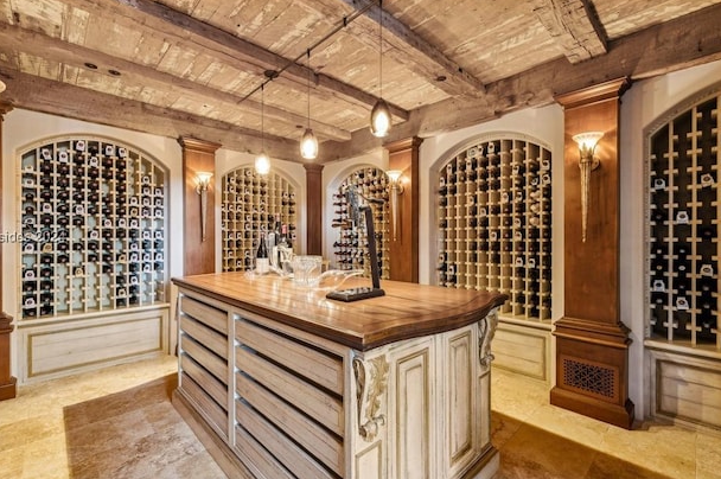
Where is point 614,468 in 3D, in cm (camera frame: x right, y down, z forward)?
(153, 138, 216)

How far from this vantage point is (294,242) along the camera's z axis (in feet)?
18.1

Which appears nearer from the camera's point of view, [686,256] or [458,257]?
[686,256]

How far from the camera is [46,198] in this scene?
3423 mm

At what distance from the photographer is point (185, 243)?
4.22 meters

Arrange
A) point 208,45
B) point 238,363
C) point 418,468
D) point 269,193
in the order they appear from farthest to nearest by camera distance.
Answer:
point 269,193, point 208,45, point 238,363, point 418,468

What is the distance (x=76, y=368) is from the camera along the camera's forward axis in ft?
11.7

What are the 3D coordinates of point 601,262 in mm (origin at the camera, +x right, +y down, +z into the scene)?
(1883, 181, 2797)

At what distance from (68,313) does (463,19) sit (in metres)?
4.50

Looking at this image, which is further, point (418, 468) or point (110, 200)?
point (110, 200)

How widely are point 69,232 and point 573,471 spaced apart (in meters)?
4.72

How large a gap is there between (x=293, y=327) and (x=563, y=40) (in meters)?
2.72

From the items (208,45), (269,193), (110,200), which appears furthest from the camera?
(269,193)

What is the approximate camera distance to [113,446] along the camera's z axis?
2.32 meters

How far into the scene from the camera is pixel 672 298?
277 centimetres

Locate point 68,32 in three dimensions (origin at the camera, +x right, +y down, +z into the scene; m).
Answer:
(-2.12, -1.50, 2.52)

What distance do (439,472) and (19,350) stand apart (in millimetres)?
3893

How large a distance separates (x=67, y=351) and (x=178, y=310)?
68.8 inches

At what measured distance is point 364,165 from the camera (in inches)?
199

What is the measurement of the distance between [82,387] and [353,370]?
332cm

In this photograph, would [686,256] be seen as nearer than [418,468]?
No

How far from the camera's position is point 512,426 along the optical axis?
264 cm

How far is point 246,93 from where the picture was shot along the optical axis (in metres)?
3.59
